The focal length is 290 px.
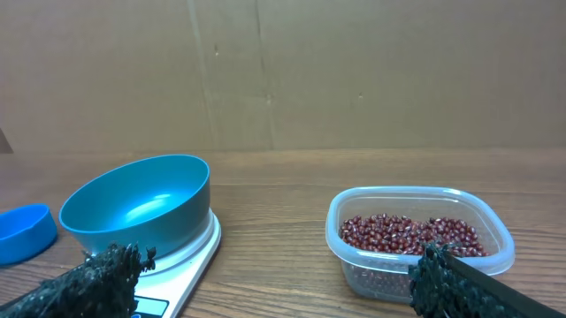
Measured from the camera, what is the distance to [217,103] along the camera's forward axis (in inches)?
25.31

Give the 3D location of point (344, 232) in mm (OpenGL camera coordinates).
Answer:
(70, -83, -315)

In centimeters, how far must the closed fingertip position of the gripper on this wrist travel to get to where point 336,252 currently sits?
18.2

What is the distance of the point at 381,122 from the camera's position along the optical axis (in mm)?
581

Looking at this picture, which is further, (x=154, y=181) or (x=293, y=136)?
(x=293, y=136)

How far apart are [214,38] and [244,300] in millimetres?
497

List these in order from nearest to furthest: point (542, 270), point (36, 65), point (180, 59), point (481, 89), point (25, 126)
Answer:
1. point (542, 270)
2. point (481, 89)
3. point (180, 59)
4. point (36, 65)
5. point (25, 126)

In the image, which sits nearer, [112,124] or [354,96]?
[354,96]

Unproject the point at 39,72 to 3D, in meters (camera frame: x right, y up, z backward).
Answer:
(-0.606, 0.213, -0.714)

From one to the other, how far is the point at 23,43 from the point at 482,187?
1.02 metres

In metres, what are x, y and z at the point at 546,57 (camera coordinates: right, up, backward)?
(0.445, 0.167, -0.475)

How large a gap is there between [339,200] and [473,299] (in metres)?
0.25

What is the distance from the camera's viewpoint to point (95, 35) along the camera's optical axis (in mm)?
639

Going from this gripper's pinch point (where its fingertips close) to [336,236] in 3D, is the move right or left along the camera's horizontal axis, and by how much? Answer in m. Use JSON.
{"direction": "right", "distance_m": 0.053}

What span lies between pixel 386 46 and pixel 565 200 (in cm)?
35.3

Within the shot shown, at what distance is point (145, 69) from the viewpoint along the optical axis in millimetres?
647

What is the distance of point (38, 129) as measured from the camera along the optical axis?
2.601ft

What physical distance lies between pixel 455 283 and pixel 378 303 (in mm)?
235

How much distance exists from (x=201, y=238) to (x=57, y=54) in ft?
2.15

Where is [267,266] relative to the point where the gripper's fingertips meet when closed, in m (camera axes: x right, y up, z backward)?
(-0.015, -0.094, -0.246)

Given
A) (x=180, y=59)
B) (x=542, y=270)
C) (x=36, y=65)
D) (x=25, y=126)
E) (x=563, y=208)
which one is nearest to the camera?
(x=542, y=270)

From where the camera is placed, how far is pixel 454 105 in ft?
1.76

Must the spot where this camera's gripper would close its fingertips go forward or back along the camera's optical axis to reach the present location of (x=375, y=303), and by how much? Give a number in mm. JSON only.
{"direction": "forward", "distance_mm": 186}

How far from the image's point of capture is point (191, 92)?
0.65 m

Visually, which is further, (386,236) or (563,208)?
(563,208)

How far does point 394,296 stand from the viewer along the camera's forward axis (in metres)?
0.27

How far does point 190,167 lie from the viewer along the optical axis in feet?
1.33
